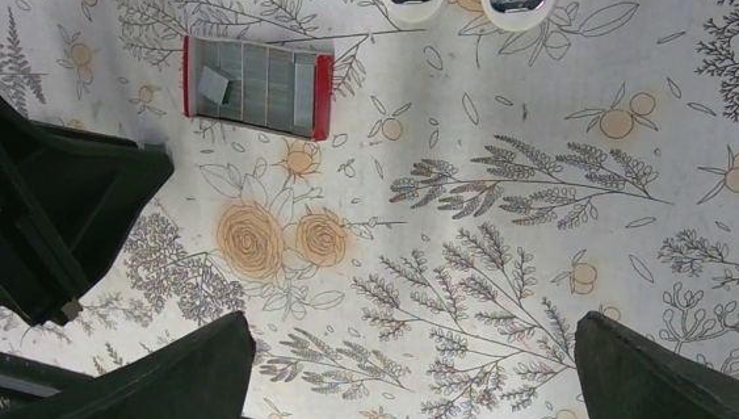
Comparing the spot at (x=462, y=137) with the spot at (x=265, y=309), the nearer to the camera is the spot at (x=462, y=137).
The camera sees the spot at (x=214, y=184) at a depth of 0.291 m.
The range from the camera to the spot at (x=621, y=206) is 0.211 m.
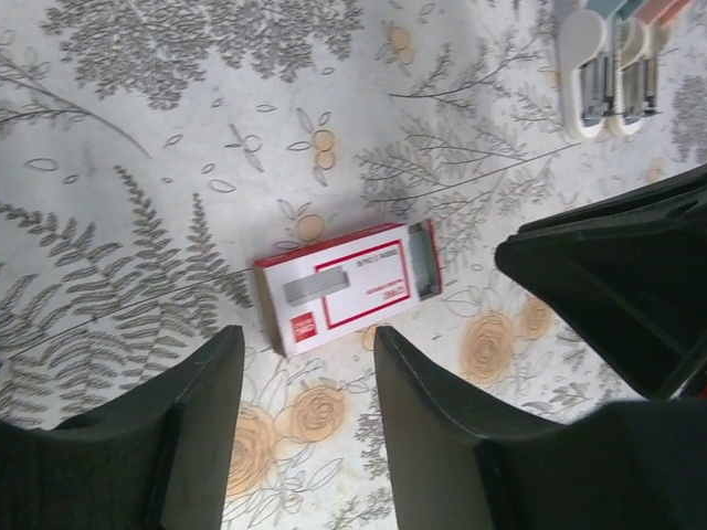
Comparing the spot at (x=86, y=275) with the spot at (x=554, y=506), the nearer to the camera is the spot at (x=554, y=506).
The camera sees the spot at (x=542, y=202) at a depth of 0.277 m.
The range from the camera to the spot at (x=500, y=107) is 0.251 m.
